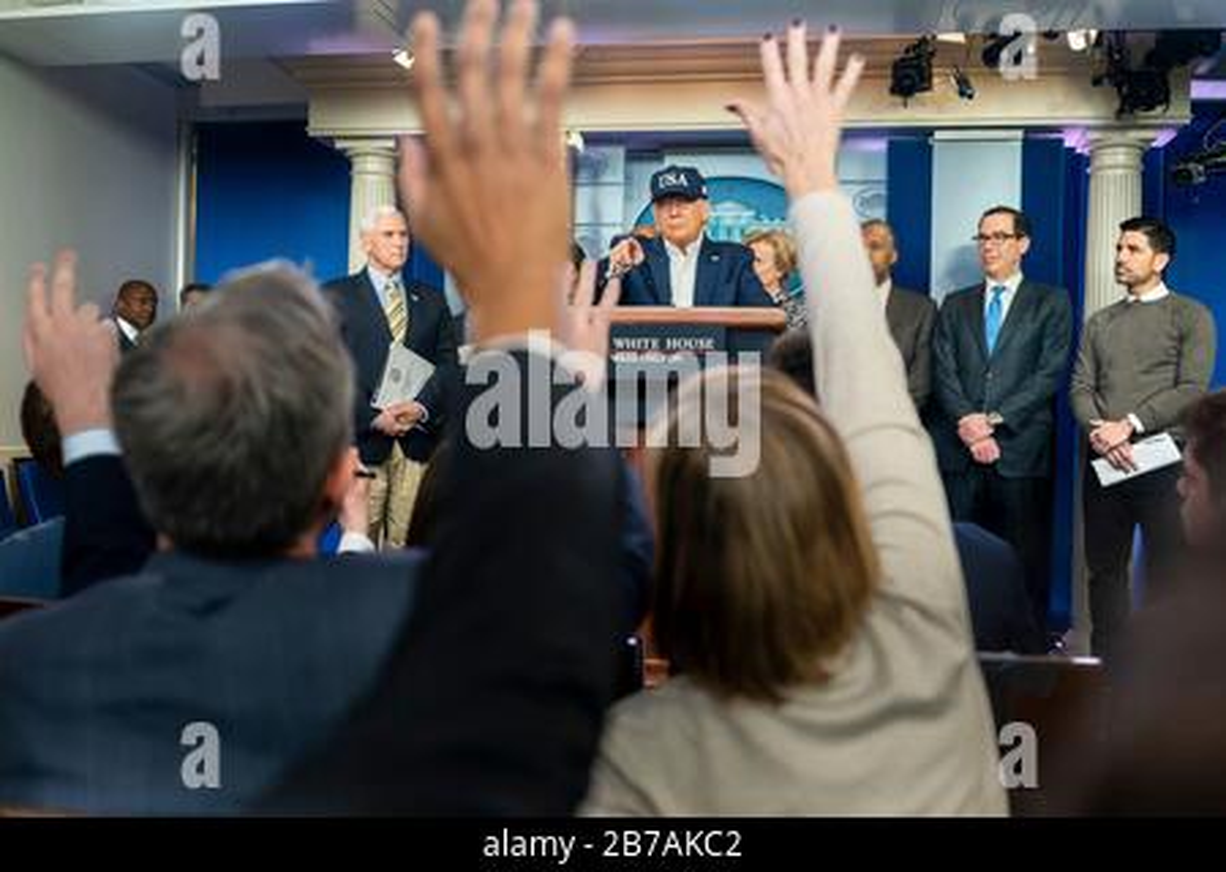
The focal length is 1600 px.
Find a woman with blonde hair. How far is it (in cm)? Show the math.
Position in the image: (807, 554)
Edge pixels: (802, 25), (802, 810)
Size in pixels = 810 - 25 = 785 px
True size ~ 140.9 cm
Depth = focal length * true size / size in pixels = 1600 * 140.9 / 785 = 287.2 cm
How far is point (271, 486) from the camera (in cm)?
285.5
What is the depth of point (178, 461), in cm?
284.6
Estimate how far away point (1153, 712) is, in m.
3.054
